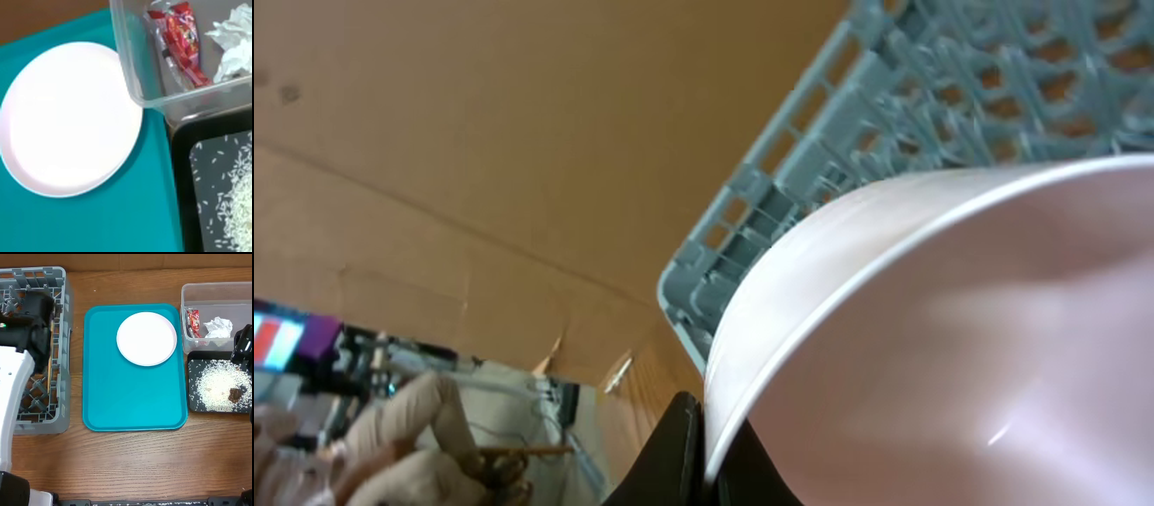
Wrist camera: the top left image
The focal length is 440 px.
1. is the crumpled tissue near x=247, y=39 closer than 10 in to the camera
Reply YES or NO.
NO
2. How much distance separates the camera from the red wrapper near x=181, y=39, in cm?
48.8 cm
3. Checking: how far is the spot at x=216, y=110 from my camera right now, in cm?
42.7 cm
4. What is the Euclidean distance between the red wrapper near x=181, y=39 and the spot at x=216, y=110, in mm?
107 mm
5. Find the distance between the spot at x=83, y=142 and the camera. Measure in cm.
51.8 cm
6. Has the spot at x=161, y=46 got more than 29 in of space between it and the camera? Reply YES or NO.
NO
